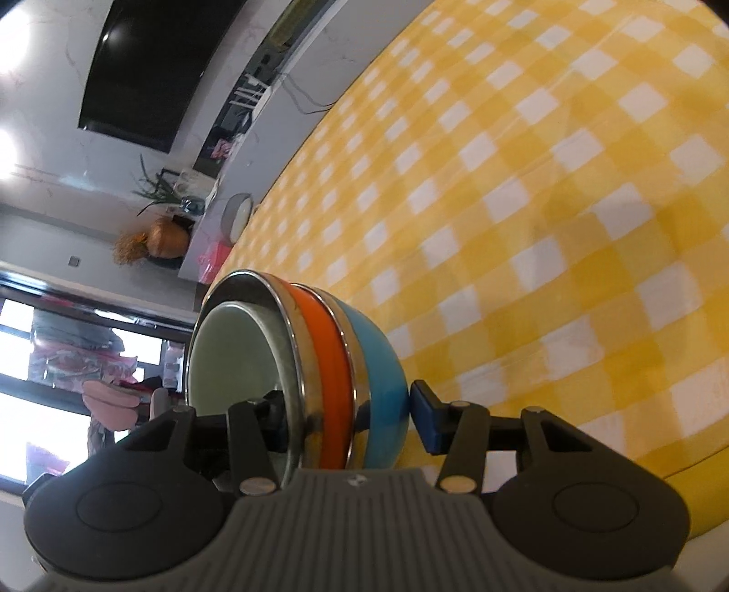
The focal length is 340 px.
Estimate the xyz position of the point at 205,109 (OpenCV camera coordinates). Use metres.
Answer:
(-0.873, -1.124, 1.565)

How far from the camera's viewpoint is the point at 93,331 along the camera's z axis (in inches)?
89.22

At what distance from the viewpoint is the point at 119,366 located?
2454 millimetres

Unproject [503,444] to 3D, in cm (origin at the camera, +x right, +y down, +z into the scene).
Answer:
(4.0, 3.8, 8.3)

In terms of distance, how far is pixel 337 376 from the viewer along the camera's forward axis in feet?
0.358

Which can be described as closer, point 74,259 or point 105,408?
point 105,408

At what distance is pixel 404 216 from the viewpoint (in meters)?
0.285

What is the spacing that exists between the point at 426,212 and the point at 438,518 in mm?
246

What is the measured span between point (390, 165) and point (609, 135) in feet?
0.700

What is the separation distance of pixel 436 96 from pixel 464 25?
0.112 meters

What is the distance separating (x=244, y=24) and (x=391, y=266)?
1727 millimetres

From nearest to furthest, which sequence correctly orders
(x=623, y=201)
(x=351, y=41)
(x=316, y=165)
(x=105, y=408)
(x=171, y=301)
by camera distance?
(x=623, y=201) < (x=316, y=165) < (x=351, y=41) < (x=105, y=408) < (x=171, y=301)

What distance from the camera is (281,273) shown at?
18.47 inches

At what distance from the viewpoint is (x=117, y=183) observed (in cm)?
179.6

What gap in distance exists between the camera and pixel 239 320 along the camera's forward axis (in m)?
0.145

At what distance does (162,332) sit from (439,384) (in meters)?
2.787

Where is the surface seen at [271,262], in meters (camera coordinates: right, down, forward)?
(-0.133, -0.068, 0.509)

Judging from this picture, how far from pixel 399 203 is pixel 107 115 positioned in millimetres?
2031

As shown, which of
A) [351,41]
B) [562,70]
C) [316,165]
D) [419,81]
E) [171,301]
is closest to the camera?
[562,70]

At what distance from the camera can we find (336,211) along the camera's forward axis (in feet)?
1.251

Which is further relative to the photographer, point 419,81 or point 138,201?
point 138,201

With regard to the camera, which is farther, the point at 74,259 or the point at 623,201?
the point at 74,259

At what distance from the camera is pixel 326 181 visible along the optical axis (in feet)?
1.376
